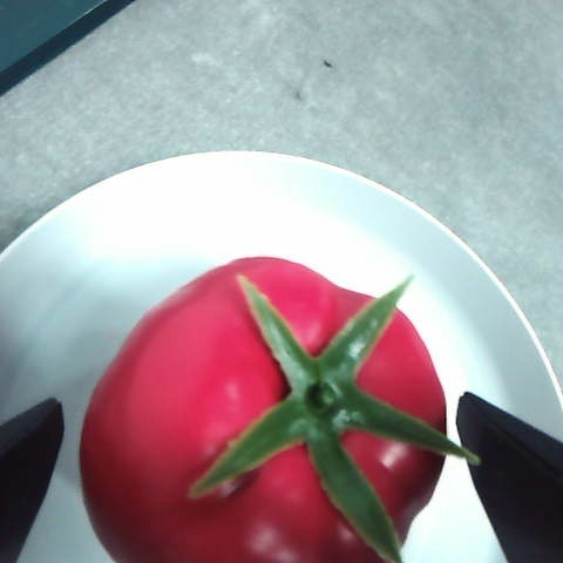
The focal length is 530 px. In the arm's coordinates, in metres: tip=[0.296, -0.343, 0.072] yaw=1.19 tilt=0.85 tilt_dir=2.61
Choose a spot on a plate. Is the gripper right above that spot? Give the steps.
Plate: pixel (112, 233)
Spot straight below the gripper: (266, 410)
Gap right in the image ≈ -0.044 m
Gap up in the image ≈ 0.061 m
Image right, in the arm's axes = (cos(yaw), sin(yaw)) = (cos(1.19), sin(1.19)) = (0.372, 0.928)
Image up, in the arm's axes = (-sin(yaw), cos(yaw)) = (-0.928, 0.372)
Move = gap right * image right + gap up * image up = -0.044 * (0.372, 0.928) + 0.061 * (-0.928, 0.372) = (-0.073, -0.018) m
Target = tip + move = (0.296, -0.343) + (-0.073, -0.018) = (0.223, -0.361) m
Length of the move = sqrt((-0.073)^2 + (-0.018)^2) = 0.075 m
Lined up (within 0.02 m)? 0.075 >= 0.02, so no
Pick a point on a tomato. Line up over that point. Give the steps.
Tomato: pixel (250, 420)
Spot straight below the gripper: (266, 410)
Gap right in the image ≈ -0.007 m
Gap up in the image ≈ -0.008 m
Image right, in the arm's axes = (cos(yaw), sin(yaw)) = (cos(1.19), sin(1.19)) = (0.372, 0.928)
Image up, in the arm's axes = (-sin(yaw), cos(yaw)) = (-0.928, 0.372)
Move = gap right * image right + gap up * image up = -0.007 * (0.372, 0.928) + (-0.008) * (-0.928, 0.372) = (0.005, -0.009) m
Target = tip + move = (0.296, -0.343) + (0.005, -0.009) = (0.301, -0.352) m
Length of the move = sqrt(0.005^2 + (-0.009)^2) = 0.010 m
Already lined up (within 0.02 m)? 0.010 < 0.02, so yes
